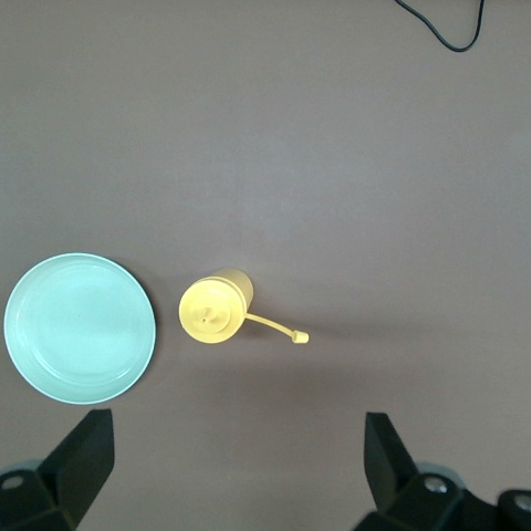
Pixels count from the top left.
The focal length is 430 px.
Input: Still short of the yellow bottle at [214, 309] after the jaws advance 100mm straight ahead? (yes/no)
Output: yes
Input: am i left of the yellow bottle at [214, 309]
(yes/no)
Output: no
